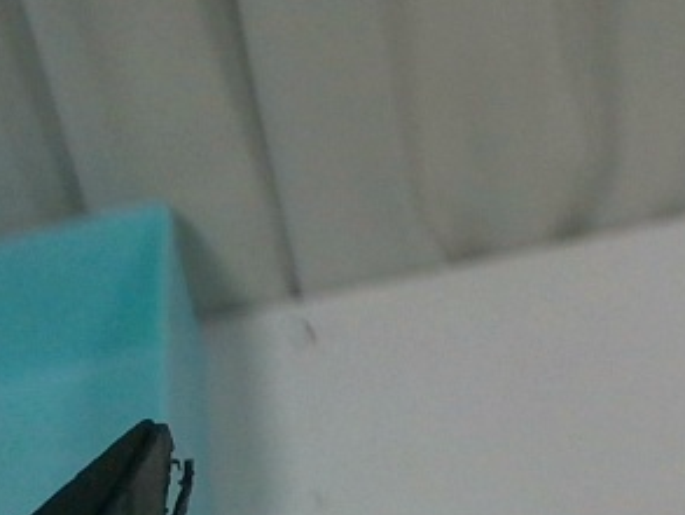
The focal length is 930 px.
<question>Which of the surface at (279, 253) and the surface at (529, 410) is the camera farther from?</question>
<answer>surface at (279, 253)</answer>
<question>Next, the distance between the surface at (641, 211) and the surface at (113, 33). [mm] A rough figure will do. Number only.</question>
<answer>368</answer>
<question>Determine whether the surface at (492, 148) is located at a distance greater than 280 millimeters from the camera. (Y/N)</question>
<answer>Y</answer>
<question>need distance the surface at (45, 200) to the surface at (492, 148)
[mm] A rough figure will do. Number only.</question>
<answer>277</answer>
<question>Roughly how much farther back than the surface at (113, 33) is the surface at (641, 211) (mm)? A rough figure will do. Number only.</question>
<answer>123</answer>
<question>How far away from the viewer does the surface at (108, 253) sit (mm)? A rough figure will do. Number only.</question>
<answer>589</answer>
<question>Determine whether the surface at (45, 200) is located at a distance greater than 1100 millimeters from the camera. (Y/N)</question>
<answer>N</answer>
